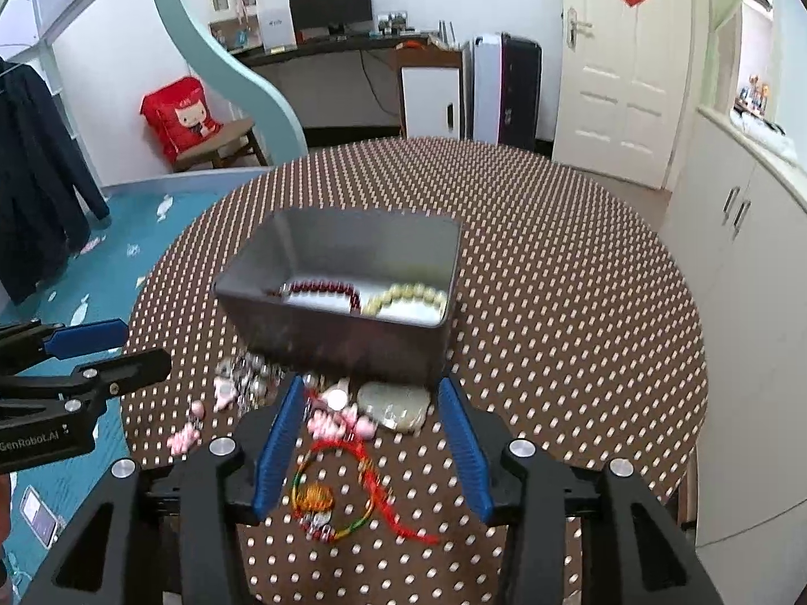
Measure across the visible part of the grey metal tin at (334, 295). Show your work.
True size: about 11.7 cm
Edge pixels: (323, 373), (347, 209)
Size in pixels = sqrt((347 - 323)^2 + (373 - 209)^2) = 166 px
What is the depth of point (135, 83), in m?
1.227
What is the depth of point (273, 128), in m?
0.798
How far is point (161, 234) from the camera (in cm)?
92.4
